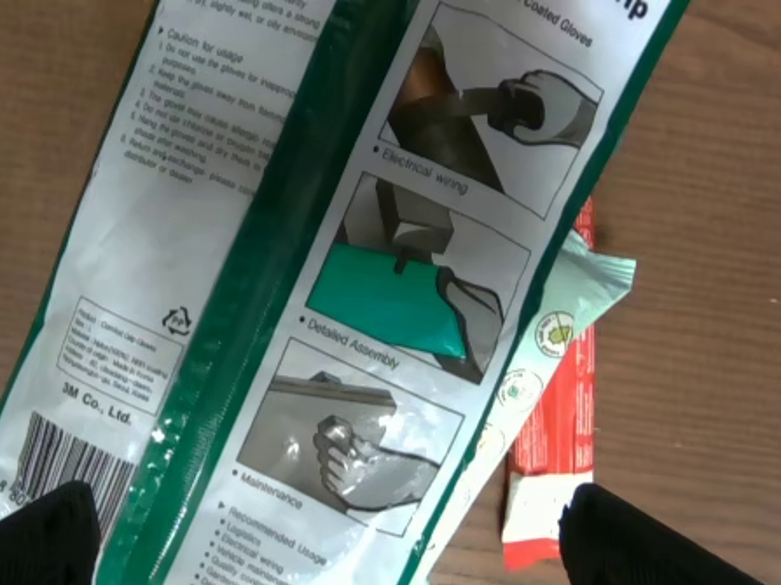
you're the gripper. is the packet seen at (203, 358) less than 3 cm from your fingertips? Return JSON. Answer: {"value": false}
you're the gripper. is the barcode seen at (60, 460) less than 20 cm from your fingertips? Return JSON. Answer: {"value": true}
